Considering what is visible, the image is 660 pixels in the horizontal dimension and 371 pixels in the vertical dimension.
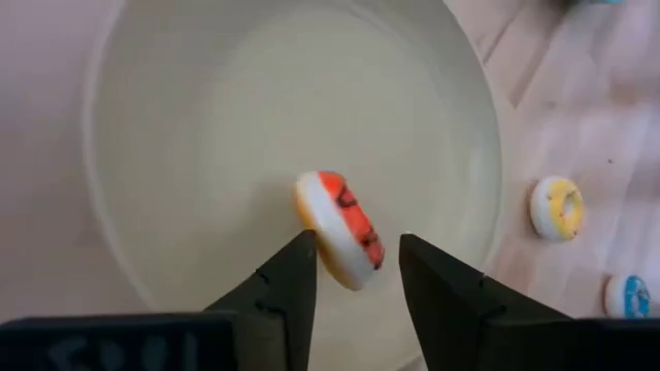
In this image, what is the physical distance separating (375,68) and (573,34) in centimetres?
25.7

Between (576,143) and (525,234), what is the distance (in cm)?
11.9

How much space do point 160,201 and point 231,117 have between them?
4.6 centimetres

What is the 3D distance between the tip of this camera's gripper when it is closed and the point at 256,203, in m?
0.059

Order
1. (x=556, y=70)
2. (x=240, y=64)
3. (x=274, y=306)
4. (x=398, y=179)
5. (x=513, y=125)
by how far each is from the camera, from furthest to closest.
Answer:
(x=556, y=70) > (x=513, y=125) > (x=398, y=179) > (x=240, y=64) > (x=274, y=306)

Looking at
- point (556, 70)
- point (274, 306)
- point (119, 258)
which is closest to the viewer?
point (274, 306)

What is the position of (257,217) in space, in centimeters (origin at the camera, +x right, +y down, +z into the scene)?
(-3.3, 1.3, 14.7)

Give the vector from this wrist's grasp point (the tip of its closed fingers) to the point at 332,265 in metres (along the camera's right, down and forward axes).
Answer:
(-0.010, 0.008, 0.009)

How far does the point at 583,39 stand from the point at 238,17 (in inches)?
13.55

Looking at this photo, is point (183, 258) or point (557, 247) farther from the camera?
point (557, 247)

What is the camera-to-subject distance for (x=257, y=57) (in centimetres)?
15.3

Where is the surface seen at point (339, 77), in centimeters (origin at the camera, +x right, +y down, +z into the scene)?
(0.4, -5.8, 17.5)

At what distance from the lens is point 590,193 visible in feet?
1.011

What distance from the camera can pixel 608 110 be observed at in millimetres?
341

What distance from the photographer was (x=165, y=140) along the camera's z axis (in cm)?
12.8

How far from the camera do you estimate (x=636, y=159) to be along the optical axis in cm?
36.7

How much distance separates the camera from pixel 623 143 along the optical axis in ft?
1.154

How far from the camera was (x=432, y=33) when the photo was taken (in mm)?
192

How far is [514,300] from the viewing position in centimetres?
6.5

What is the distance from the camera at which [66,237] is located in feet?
0.379

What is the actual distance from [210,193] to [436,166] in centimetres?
13.2

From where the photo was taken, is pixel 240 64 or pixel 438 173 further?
pixel 438 173

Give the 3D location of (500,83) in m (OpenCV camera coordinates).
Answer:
(0.127, -0.079, 0.252)

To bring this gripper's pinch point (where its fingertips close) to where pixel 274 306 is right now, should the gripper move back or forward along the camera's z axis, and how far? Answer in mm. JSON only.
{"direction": "back", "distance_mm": 49}

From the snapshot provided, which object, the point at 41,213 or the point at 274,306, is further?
the point at 41,213

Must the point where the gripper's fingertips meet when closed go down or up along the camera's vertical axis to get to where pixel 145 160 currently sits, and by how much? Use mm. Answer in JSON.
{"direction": "up", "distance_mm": 30}

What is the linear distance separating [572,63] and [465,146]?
20.3 cm
